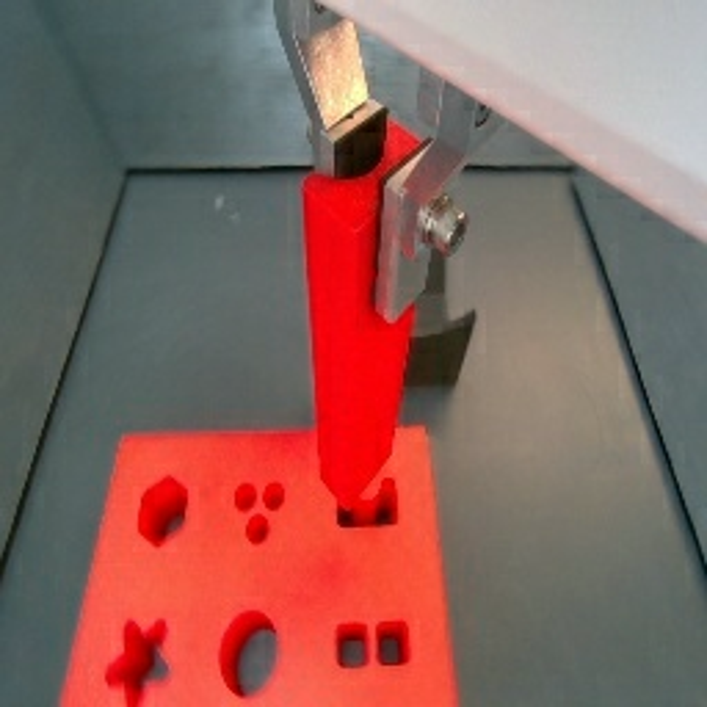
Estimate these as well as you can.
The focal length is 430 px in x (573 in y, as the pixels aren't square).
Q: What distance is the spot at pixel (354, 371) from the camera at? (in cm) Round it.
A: Close to 16 centimetres.
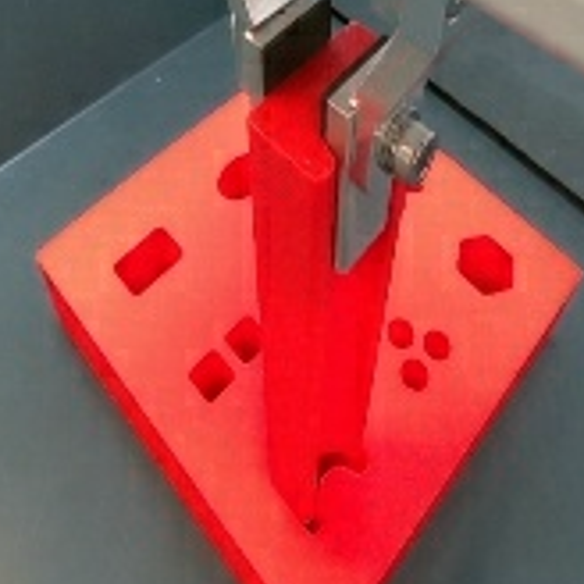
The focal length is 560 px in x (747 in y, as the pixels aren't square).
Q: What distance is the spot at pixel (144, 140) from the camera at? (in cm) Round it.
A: Close to 44 centimetres.
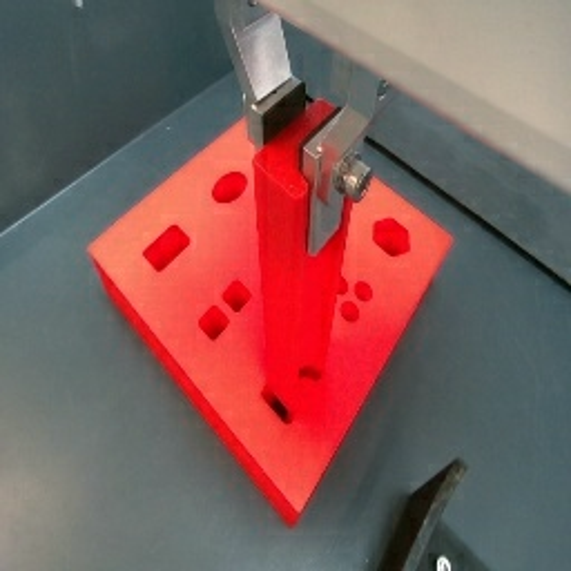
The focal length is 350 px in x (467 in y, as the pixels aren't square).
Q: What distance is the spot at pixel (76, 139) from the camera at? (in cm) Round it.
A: Close to 38 centimetres.
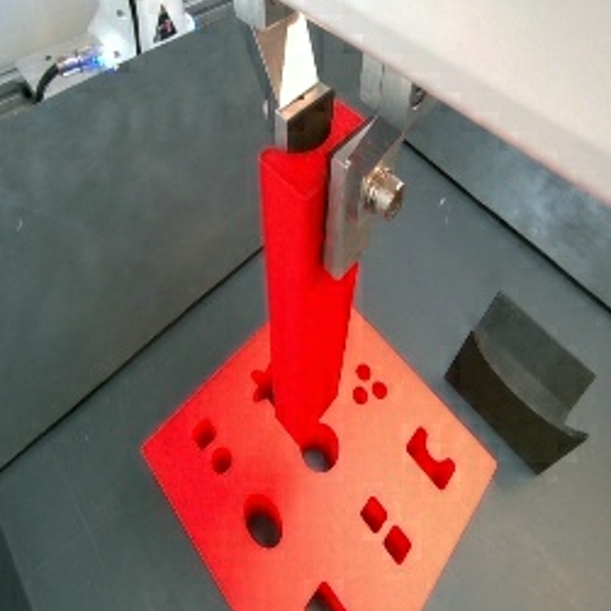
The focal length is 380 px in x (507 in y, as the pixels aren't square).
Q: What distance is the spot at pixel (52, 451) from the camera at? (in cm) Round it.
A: Close to 37 centimetres.
